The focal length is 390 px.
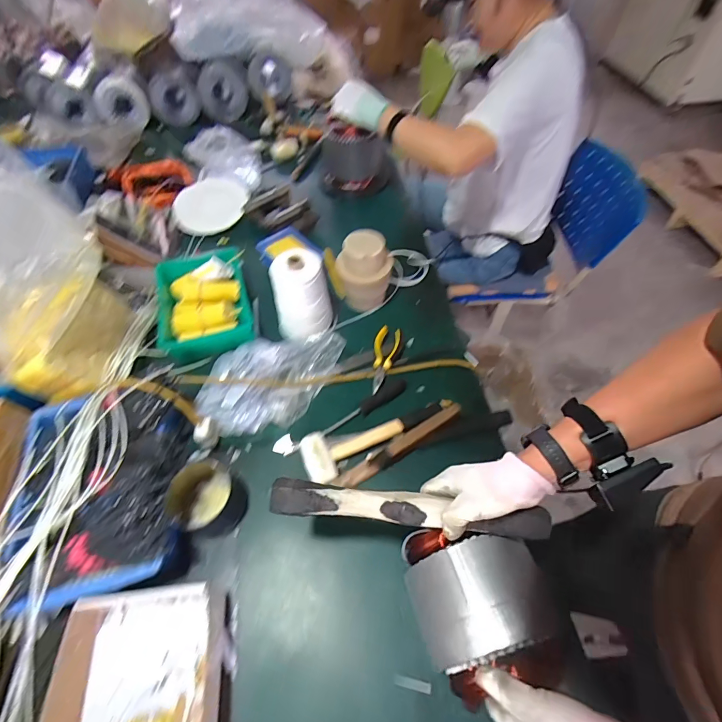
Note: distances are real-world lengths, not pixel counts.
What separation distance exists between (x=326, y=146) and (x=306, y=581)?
42.29 inches

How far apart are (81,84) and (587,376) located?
2216 millimetres

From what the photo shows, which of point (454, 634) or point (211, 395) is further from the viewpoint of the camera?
point (211, 395)

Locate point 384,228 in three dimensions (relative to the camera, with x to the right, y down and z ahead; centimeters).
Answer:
(7.6, -42.9, 126.0)

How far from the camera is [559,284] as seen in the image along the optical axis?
1.320m

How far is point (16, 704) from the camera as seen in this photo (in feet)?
1.628

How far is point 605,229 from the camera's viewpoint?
128.0cm

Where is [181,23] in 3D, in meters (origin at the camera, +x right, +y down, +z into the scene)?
(-0.630, -1.182, 1.361)

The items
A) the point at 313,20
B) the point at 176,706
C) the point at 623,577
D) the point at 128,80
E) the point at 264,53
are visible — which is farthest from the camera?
the point at 313,20

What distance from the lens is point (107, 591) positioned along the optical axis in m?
0.509

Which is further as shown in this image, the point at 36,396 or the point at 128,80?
the point at 128,80

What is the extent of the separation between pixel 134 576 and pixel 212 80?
5.474 ft

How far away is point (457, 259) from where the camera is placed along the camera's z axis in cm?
129.1

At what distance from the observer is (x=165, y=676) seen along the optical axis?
511mm

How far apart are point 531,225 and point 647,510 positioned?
845 millimetres

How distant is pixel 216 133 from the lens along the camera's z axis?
1.112 metres

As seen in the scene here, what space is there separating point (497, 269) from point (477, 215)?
0.213 m

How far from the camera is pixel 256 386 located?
0.711m

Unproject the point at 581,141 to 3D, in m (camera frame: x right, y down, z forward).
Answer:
(0.750, -0.747, 1.321)

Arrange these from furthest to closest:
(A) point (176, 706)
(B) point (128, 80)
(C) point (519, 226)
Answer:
(B) point (128, 80) → (C) point (519, 226) → (A) point (176, 706)

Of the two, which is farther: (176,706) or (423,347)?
(423,347)

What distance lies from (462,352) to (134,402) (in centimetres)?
60.1

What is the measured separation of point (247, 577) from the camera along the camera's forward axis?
57.7 cm
